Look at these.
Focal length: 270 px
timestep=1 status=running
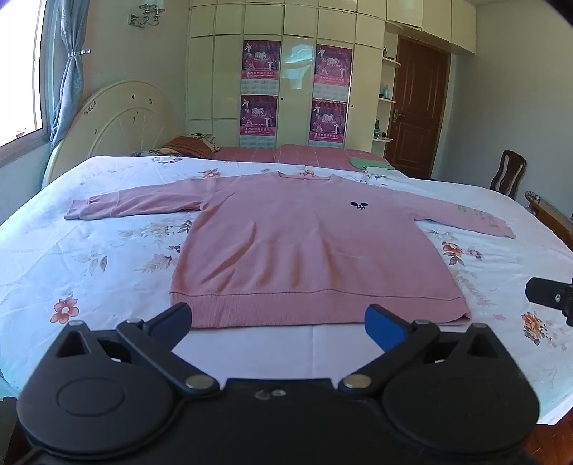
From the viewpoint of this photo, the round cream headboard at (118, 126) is fifty-one inches away.
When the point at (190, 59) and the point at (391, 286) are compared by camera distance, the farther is the point at (190, 59).
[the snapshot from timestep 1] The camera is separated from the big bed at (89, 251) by sixteen inches.
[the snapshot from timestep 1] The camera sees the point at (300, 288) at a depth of fifteen inches.
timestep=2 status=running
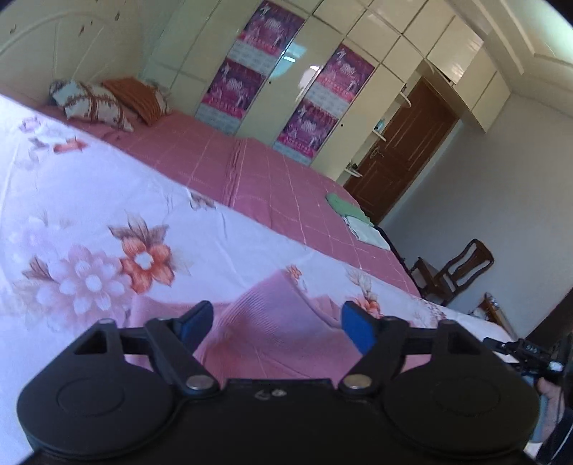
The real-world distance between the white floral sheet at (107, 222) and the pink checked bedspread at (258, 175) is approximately forty-two inches.
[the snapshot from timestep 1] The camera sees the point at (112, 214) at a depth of twenty-one inches.
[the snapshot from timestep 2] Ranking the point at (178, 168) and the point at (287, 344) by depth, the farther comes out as the point at (178, 168).
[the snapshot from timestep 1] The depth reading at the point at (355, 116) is one hundred two inches.
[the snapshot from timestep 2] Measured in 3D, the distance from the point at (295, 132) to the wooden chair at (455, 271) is eighty-two inches.
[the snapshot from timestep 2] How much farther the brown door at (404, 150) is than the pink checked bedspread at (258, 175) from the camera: sixty-four inches.
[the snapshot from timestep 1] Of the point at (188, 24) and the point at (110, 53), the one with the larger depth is the point at (188, 24).
